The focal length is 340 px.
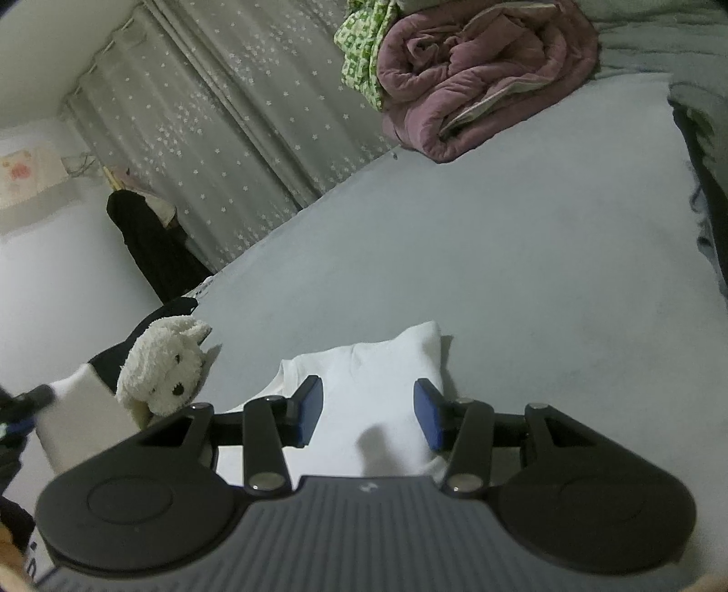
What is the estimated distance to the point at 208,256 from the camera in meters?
2.201

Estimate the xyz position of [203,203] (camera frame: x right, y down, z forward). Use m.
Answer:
(-1.094, -0.656, 2.013)

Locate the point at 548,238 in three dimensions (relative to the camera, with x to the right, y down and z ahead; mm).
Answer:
(132, -46, 218)

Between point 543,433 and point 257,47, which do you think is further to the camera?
point 257,47

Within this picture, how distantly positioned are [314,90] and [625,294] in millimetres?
2051

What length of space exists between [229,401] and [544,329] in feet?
0.995

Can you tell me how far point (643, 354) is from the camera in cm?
11.1

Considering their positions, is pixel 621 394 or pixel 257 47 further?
pixel 257 47

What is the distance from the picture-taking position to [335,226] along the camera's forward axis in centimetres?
65.6

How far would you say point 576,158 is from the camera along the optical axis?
278 millimetres

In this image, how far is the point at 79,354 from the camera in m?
1.367

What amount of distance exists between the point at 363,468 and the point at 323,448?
3.5 cm

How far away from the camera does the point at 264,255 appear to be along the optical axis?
36.14 inches

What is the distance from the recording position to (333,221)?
0.708 metres

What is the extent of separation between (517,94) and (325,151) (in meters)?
1.587

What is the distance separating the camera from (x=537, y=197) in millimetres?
270

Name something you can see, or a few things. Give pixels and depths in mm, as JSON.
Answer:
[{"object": "rolled pink quilt", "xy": [477, 78], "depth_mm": 480}, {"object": "white garment", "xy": [372, 369], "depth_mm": 191}, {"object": "white plush dog", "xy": [165, 364], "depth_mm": 395}, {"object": "grey bed sheet", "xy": [523, 255], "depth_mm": 222}]
